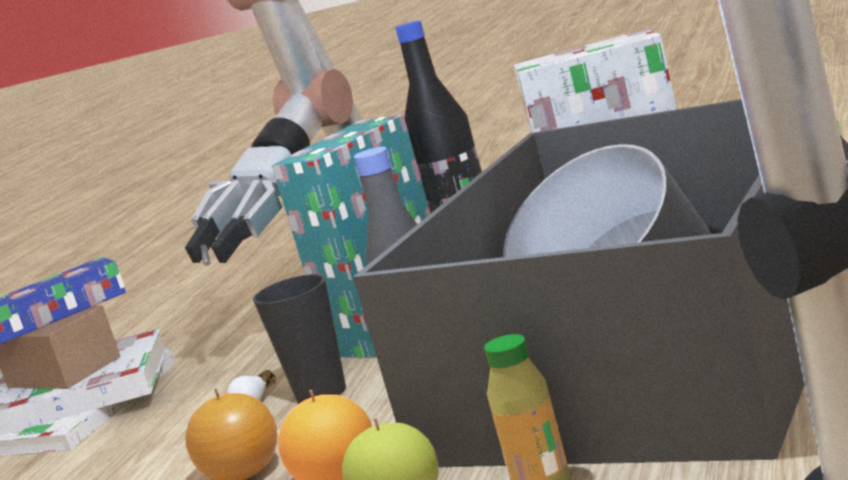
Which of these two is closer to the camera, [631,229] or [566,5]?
[631,229]

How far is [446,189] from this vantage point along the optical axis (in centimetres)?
142.3

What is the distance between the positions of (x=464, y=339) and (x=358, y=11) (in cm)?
451.4

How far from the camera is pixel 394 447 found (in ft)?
3.087

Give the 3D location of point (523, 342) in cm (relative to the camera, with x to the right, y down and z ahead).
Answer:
(7.2, 7.4, 91.8)

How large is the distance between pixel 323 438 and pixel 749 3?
19.64 inches

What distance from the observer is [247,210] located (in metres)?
1.335

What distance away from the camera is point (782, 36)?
68.7 centimetres

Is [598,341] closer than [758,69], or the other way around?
[758,69]

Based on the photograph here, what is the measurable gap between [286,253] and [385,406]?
2.193 ft

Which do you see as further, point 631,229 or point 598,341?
point 631,229

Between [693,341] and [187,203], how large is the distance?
5.253 ft

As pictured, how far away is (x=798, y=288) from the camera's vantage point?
2.325 feet

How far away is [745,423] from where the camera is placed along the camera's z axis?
35.40 inches

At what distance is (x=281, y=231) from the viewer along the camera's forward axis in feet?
6.401

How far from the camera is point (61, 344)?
133.2 cm

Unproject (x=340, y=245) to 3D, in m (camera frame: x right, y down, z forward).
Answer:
(-0.084, 0.006, 1.279)
